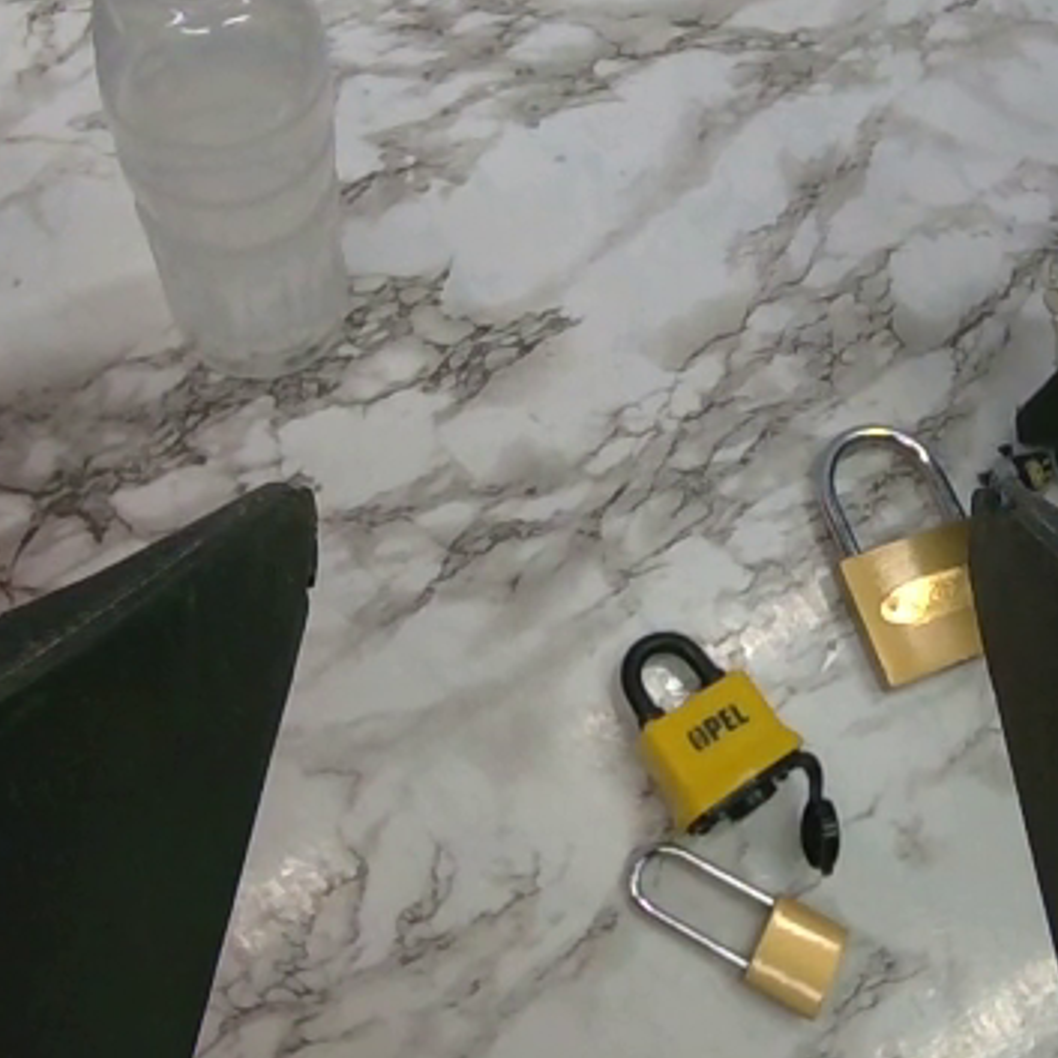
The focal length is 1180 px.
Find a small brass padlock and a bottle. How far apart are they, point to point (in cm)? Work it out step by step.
Small brass padlock: at (720, 750), depth ≈ 38.7 cm
Bottle: at (208, 34), depth ≈ 30.2 cm
Difference across the image ≈ 25.2 cm
Depth difference = 38.7 - 30.2 = 8.5 cm
Straight-line distance = √(difference across the image² + depth difference²) = √(25.2² + 8.5²) = 26.6 cm
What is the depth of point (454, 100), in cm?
52.2
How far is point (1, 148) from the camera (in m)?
0.465
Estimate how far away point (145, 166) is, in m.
0.333
